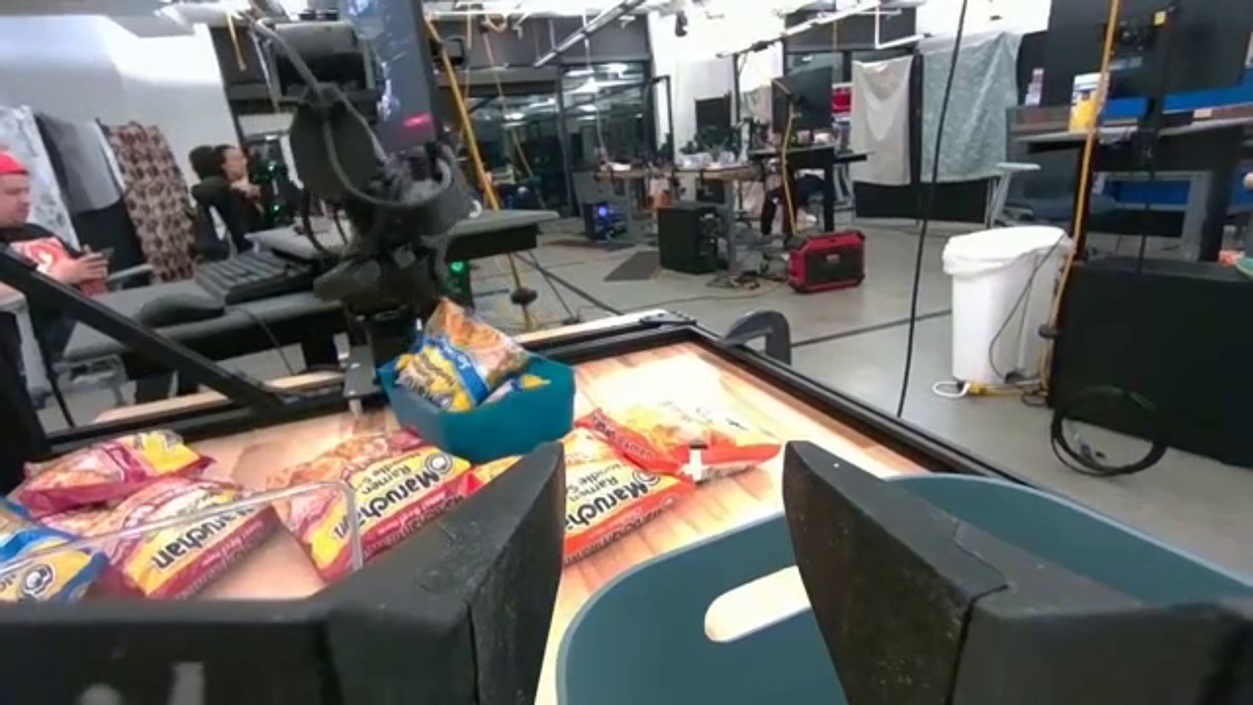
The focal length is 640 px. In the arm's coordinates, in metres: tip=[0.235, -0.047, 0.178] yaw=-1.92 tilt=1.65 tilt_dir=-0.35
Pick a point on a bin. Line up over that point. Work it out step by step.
Bin: at (490, 412)
Spot straight below the gripper: below the picture
Gap right in the picture ≈ -0.132 m
Gap up in the picture ≈ 0.381 m
Picture right, in the arm's axes = (cos(yaw), sin(yaw)) = (cos(-1.92), sin(-1.92)) = (-0.342, -0.940)
Picture up, in the arm's axes = (-sin(yaw), cos(yaw)) = (0.940, -0.342)
Move = gap right · picture right + gap up · picture up = -0.132 · (-0.342, -0.940) + 0.381 · (0.940, -0.342) = (0.403, -0.006) m
Target = tip + move = (0.235, -0.047) + (0.403, -0.006) = (0.638, -0.053) m
Length of the move = √(0.403² + (-0.006)²) = 0.403 m
Already lined up (within 0.02 m)? 0.403 ≥ 0.02, so no
